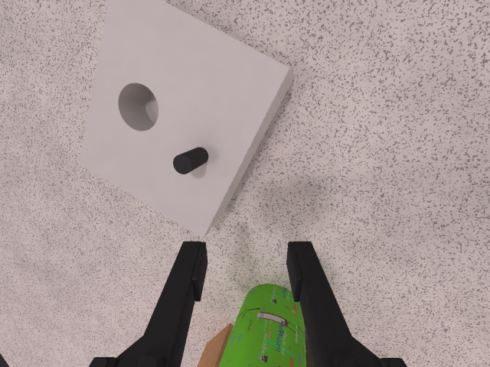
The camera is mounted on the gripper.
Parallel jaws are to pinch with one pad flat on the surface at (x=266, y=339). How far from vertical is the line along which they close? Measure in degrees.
~89 deg
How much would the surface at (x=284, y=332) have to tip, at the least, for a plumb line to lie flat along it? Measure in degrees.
~2 deg
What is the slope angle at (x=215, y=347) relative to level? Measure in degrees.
~90 deg
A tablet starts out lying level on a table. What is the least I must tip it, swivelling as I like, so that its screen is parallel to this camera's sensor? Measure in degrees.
~24 deg
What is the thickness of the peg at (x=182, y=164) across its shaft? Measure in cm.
~1.5 cm
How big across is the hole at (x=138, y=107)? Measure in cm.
~3.9 cm
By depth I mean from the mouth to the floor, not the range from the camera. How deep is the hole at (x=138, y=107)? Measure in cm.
~3.7 cm
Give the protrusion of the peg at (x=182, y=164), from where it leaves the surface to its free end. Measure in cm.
~3.1 cm
